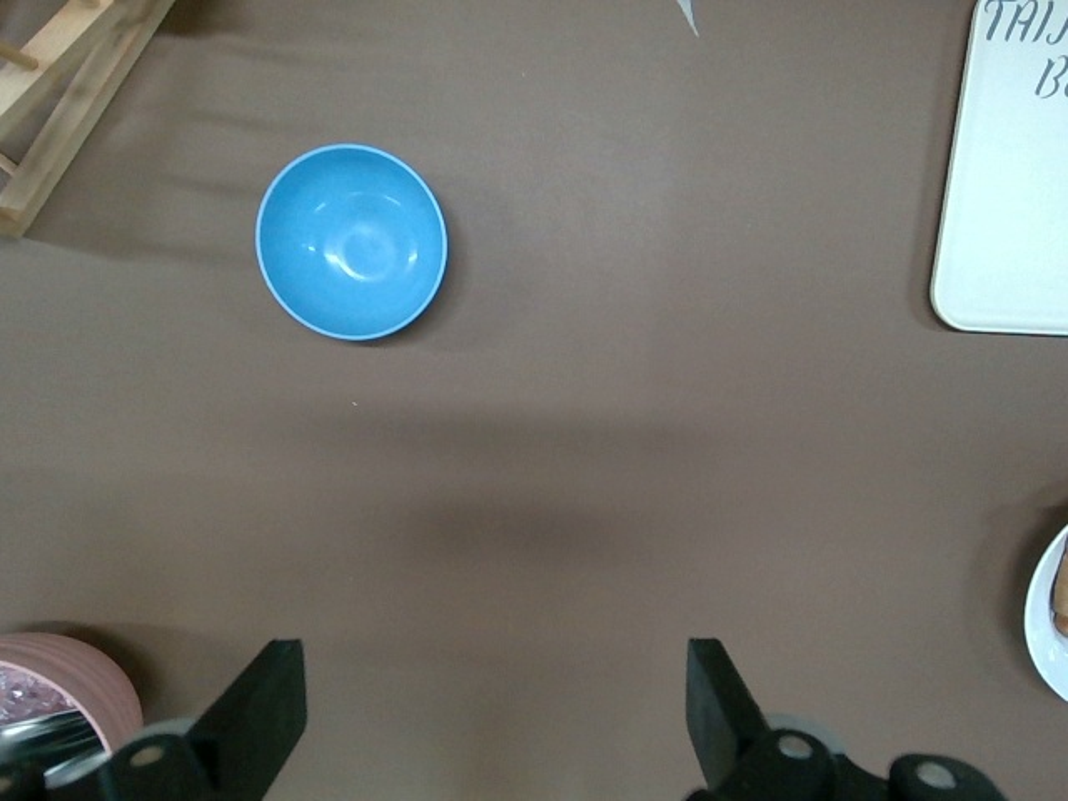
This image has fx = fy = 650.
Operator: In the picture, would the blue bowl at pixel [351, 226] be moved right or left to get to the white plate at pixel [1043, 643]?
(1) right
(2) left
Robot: 1
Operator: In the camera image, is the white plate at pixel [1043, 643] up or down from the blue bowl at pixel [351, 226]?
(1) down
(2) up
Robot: 1
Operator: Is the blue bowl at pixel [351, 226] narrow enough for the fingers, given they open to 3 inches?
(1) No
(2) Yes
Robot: 1
